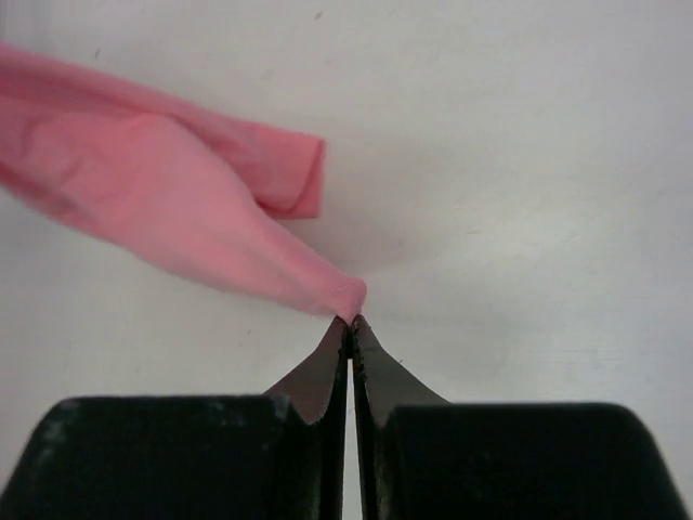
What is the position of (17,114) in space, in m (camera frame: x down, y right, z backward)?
(-0.117, -0.259, -0.323)

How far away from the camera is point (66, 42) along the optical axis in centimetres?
47.4

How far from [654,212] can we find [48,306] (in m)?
0.606

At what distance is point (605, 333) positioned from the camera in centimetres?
34.5

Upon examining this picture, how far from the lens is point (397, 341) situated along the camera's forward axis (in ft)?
1.255

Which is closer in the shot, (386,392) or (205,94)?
(386,392)

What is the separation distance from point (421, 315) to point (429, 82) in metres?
0.209

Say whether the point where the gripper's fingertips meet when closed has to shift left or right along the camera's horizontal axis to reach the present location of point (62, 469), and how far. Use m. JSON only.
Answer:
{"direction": "left", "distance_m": 0.019}

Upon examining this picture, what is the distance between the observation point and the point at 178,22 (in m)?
0.442

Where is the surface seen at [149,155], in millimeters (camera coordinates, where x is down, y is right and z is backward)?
(-83, -153, -315)

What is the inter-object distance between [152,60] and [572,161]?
1.410 feet

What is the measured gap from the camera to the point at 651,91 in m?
0.341

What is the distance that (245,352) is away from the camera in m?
0.416

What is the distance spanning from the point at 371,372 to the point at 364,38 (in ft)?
1.253

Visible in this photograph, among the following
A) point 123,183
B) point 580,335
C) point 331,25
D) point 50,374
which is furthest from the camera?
point 50,374

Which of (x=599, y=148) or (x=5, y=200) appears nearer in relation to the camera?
(x=599, y=148)

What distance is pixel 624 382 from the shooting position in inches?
13.41

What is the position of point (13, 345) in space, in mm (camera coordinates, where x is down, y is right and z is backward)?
(89, -391, -481)

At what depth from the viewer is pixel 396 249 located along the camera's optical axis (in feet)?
1.262

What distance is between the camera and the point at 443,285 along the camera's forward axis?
375 mm

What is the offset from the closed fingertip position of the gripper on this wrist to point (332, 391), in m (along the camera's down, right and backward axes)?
(0.007, -0.003, 0.063)

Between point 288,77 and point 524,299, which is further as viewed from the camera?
point 288,77

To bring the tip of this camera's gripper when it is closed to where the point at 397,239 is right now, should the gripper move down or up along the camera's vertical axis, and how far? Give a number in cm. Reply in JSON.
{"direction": "up", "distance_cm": 4.2}

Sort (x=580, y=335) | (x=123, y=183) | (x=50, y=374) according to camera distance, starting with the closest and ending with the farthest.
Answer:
(x=123, y=183) → (x=580, y=335) → (x=50, y=374)

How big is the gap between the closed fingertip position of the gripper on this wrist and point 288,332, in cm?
26.8

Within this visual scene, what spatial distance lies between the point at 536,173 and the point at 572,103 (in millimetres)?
65

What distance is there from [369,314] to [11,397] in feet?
1.406
